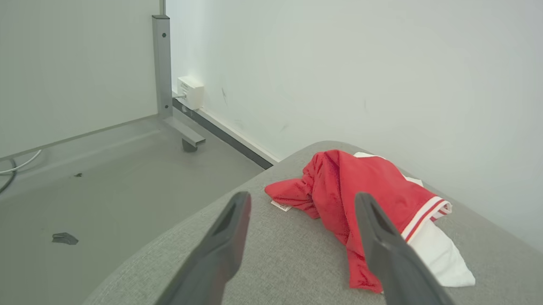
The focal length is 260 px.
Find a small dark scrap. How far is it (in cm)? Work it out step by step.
Position in the image: (64, 238)
Opposite edges: (52, 236), (78, 240)
Size in the image = sqrt((78 - 52)^2 + (240 - 236)^2) = 26 px
Real size ≈ 6.0 cm
Depth = focal length * real size / size in the image = 260 * 6.0 / 26 = 60.0 cm
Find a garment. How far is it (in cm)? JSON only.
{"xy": [382, 187], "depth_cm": 26.8}
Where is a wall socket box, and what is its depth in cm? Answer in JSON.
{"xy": [191, 91], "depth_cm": 88.0}
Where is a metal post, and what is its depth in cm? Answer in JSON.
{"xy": [161, 63], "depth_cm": 73.5}
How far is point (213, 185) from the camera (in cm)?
85.7
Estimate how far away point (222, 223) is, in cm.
9.1
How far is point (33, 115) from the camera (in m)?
0.572
